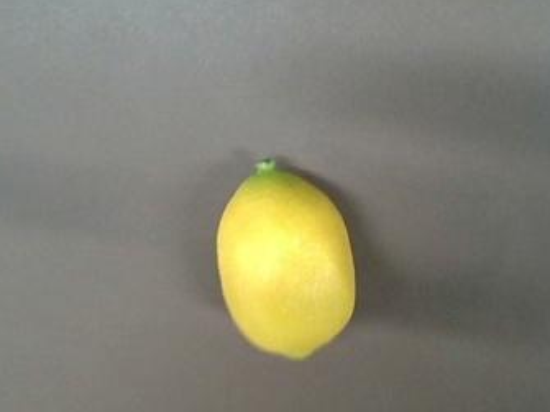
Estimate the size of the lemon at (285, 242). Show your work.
Real size ≈ 8.5 cm
Opposite edges: (285, 171), (285, 357)
Size in pixels = 357 - 171 = 186 px
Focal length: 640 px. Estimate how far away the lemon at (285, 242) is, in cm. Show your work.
Depth = focal length × real size / size in pixels = 640 × 8.5 / 186 = 29.2 cm
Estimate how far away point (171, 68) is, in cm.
31.1
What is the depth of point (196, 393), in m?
0.361
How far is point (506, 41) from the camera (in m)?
0.296
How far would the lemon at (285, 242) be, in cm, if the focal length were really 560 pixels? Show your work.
Depth = focal length × real size / size in pixels = 560 × 8.5 / 186 = 25.6 cm
